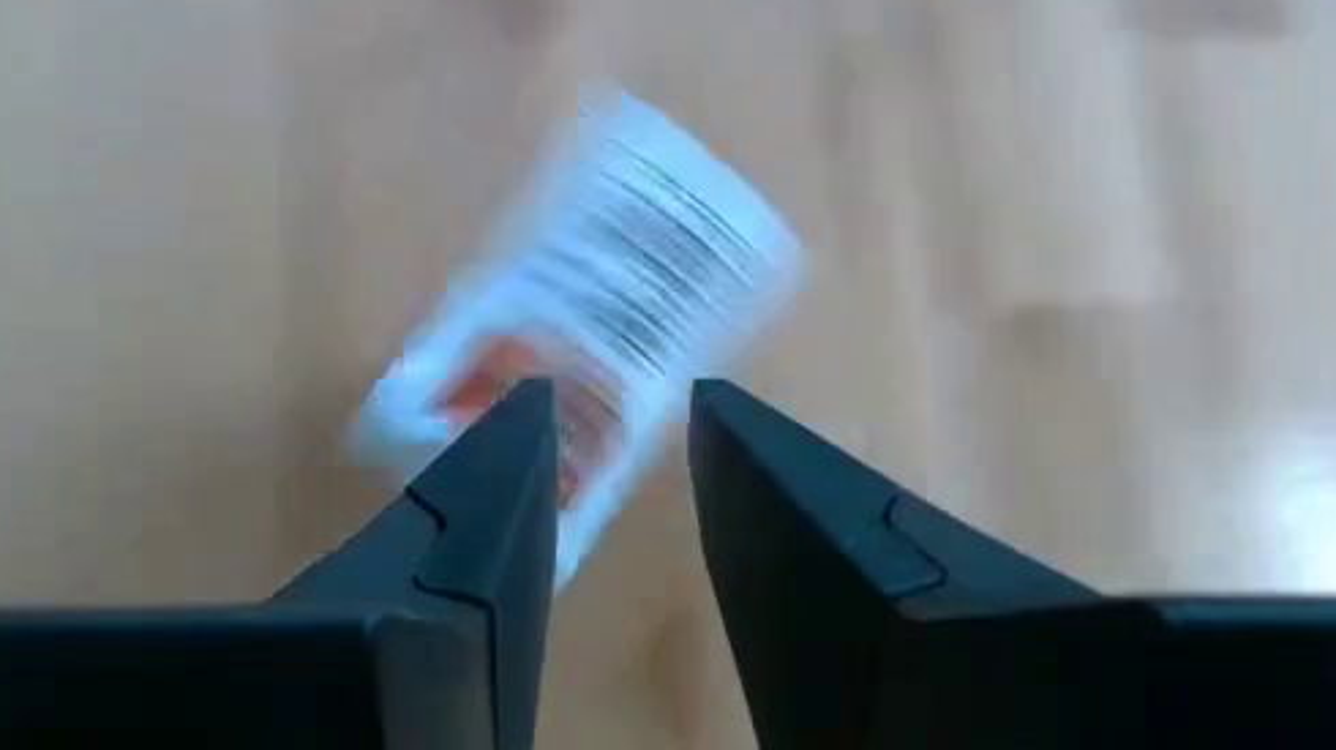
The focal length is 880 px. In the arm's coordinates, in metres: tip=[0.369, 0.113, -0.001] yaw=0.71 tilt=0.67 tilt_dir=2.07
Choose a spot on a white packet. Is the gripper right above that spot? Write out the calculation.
White packet: at (647, 260)
Going straight down, the gripper lands at: (616, 422)
Gap right in the image ≈ 0.006 m
Gap up in the image ≈ 0.024 m
Image right, in the arm's axes = (cos(yaw), sin(yaw)) = (cos(0.71), sin(0.71)) = (0.758, 0.652)
Image up, in the arm's axes = (-sin(yaw), cos(yaw)) = (-0.652, 0.758)
Move = gap right × image right + gap up × image up = 0.006 × (0.758, 0.652) + 0.024 × (-0.652, 0.758) = (-0.011, 0.022) m
New position = tip + move = (0.369, 0.113) + (-0.011, 0.022) = (0.358, 0.135) m
Length of the move = √((-0.011)² + 0.022²) = 0.025 m
Lined up (within 0.02 m)? 0.025 ≥ 0.02, so no
